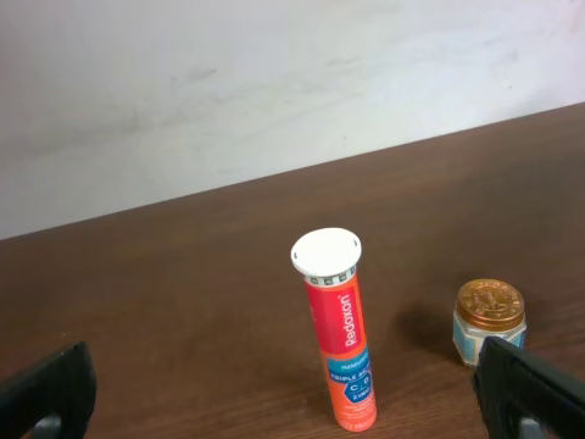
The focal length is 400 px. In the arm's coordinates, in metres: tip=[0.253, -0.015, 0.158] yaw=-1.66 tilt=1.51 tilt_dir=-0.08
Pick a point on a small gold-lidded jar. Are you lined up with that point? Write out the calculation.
Small gold-lidded jar: pixel (489, 315)
Going straight down, the gripper lands: below the picture
Offset right in the picture ≈ 0.102 m
Offset up in the picture ≈ 0.114 m
Picture right, in the arm's axes = (cos(yaw), sin(yaw)) = (cos(-1.66), sin(-1.66)) = (-0.089, -0.996)
Picture up, in the arm's axes = (-sin(yaw), cos(yaw)) = (0.996, -0.089)
Move = offset right × picture right + offset up × picture up = 0.102 × (-0.089, -0.996) + 0.114 × (0.996, -0.089) = (0.104, -0.112) m
Target = tip + move = (0.253, -0.015) + (0.104, -0.112) = (0.357, -0.127) m
Distance to move = √(0.104² + (-0.112)²) = 0.153 m
Lined up (within 0.02 m)? 0.153 ≥ 0.02, so no
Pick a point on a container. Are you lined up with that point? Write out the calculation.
Container: pixel (327, 250)
Going straight down, the gripper lands: below the picture
Offset right in the picture ≈ 0.012 m
Offset up in the picture ≈ 0.085 m
Picture right, in the arm's axes = (cos(yaw), sin(yaw)) = (cos(-1.66), sin(-1.66)) = (-0.089, -0.996)
Picture up, in the arm's axes = (-sin(yaw), cos(yaw)) = (0.996, -0.089)
Move = offset right × picture right + offset up × picture up = 0.012 × (-0.089, -0.996) + 0.085 × (0.996, -0.089) = (0.084, -0.020) m
Target = tip + move = (0.253, -0.015) + (0.084, -0.020) = (0.337, -0.035) m
Distance to move = √(0.084² + (-0.020)²) = 0.086 m
Lined up (within 0.02 m)? 0.086 ≥ 0.02, so no
